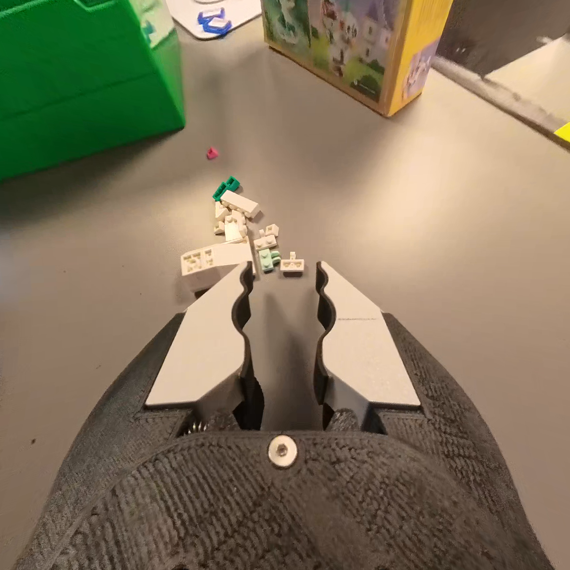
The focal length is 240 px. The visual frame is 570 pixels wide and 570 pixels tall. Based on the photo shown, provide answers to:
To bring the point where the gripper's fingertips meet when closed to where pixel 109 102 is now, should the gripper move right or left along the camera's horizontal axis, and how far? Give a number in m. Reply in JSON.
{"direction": "left", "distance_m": 0.154}

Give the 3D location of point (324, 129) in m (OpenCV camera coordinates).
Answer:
(0.036, -0.141, 0.217)

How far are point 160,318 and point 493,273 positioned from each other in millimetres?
220

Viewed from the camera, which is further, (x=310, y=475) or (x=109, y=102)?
(x=109, y=102)

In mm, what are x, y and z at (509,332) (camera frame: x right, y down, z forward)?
(125, 27, 133)

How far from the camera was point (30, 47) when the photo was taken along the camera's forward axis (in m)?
0.168

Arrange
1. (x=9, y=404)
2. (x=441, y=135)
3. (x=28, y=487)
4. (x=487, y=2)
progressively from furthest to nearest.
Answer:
1. (x=487, y=2)
2. (x=441, y=135)
3. (x=9, y=404)
4. (x=28, y=487)

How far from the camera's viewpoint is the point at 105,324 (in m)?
0.175

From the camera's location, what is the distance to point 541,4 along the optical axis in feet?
0.765

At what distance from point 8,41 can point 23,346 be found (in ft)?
0.696

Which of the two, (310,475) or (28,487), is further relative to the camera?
(28,487)

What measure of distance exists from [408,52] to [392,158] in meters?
0.069

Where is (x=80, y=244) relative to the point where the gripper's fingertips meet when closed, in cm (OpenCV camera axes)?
(-17.7, -2.1, 5.5)

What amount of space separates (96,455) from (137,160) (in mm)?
271

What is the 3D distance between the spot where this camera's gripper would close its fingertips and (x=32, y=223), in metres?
0.254

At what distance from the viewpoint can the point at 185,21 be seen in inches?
13.02

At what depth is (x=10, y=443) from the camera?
15.2 cm

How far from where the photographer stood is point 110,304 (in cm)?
18.1

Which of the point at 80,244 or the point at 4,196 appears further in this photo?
the point at 4,196

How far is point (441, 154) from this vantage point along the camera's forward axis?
18.7 centimetres

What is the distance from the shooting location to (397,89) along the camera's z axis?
0.191 m

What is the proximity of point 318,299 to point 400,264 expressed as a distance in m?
0.059

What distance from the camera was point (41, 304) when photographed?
0.190 m

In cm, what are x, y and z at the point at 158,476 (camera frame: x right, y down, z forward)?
(-2.5, 3.7, 4.7)

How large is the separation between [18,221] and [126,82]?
0.551ft

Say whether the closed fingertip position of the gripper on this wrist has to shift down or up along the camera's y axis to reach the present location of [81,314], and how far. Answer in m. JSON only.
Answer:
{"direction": "down", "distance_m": 0.036}

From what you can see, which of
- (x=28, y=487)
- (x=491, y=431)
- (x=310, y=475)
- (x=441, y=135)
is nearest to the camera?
(x=310, y=475)
